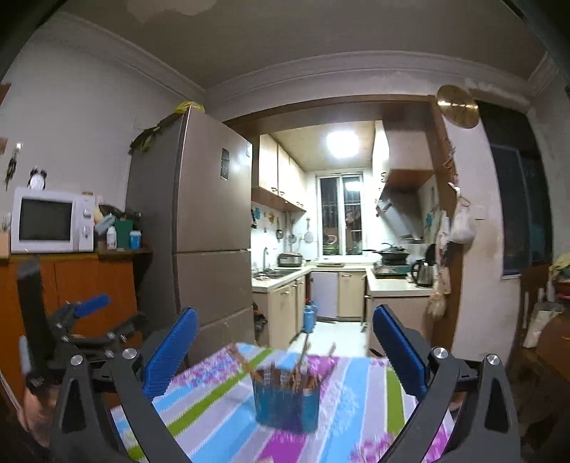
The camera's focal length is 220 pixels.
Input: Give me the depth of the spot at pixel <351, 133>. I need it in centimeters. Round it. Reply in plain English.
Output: In this image, the depth of the spot at pixel <351, 133> is roughly 212 centimeters.
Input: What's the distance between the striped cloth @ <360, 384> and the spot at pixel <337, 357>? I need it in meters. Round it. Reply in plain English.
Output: The estimated distance from the spot at pixel <337, 357> to the striped cloth @ <360, 384> is 0.19 meters.
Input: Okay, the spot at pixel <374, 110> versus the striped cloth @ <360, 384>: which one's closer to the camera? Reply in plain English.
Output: In the comparison between the spot at pixel <374, 110> and the striped cloth @ <360, 384>, the closer to the camera is the striped cloth @ <360, 384>.
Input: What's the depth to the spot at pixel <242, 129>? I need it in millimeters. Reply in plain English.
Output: Relative to the camera, the spot at pixel <242, 129> sits at a depth of 1607 millimeters.
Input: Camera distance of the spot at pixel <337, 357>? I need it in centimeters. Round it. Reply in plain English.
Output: The camera is separated from the spot at pixel <337, 357> by 70 centimeters.
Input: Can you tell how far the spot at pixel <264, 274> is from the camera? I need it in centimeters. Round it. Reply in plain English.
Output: The spot at pixel <264, 274> sits 236 centimeters from the camera.
